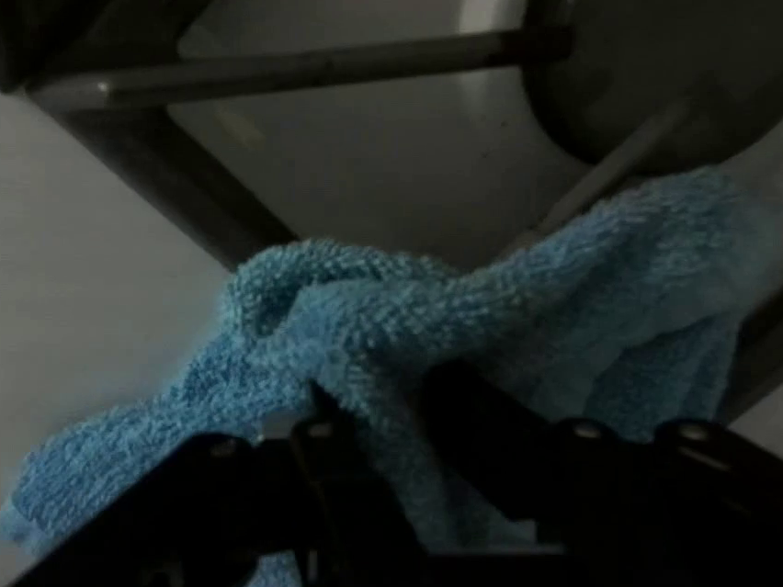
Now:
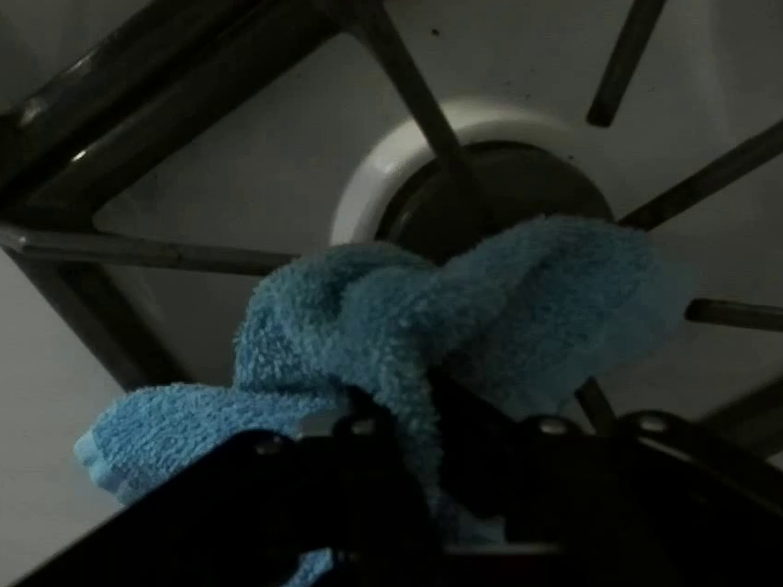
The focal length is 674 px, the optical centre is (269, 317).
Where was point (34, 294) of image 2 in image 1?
[108, 184]
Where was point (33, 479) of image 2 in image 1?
hidden
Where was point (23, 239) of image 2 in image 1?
[103, 85]
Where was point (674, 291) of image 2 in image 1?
moved
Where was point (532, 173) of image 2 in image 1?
out of view
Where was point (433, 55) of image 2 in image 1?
out of view
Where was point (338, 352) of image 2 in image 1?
moved
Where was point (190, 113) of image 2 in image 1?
out of view
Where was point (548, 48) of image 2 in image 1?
out of view
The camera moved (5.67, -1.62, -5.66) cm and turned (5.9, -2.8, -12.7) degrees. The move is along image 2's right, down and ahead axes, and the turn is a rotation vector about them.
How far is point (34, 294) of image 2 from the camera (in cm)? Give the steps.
In image 1: (108, 184)
Lens distortion: small
With the camera's turn undone = (108, 184) rotated by (-5.9, 2.8, 12.7) degrees = (169, 228)
Disparity in x = 169 - 34 = 135 px
Pixels from centre = 169 - 269 = -100 px
Depth = (focal length * move right - pixels from centre * move ahead) / disparity = (674 * 5.67 - (-100) * (-5.66)) / 135 = (3821.58 - 566) / 135 = 3255.58 / 135 = 24.1 cm
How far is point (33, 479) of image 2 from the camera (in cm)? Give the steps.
In image 1: hidden, so can't triangulate
Depth ~ 26.6 cm
